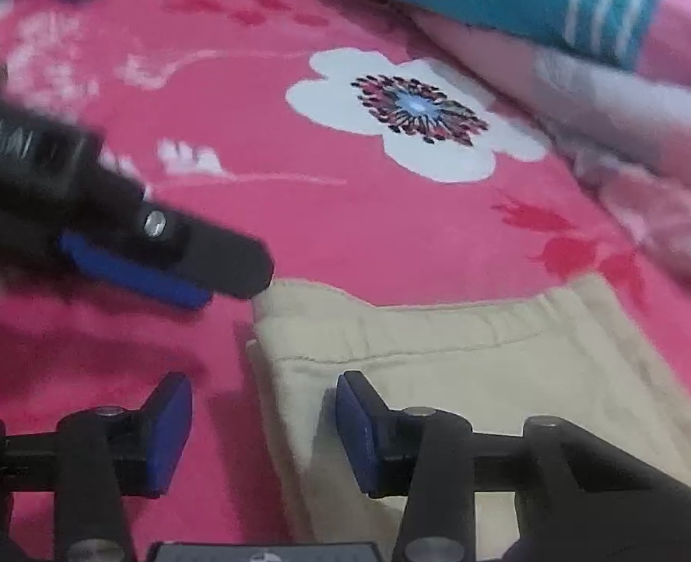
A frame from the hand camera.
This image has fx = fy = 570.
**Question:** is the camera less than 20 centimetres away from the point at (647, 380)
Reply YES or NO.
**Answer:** NO

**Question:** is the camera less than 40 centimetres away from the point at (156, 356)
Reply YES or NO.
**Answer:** YES

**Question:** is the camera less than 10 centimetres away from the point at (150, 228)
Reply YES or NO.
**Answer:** NO

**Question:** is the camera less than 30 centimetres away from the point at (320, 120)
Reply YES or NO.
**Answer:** NO

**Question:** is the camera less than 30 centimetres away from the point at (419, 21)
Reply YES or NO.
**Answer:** NO

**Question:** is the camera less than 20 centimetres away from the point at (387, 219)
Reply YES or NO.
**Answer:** NO

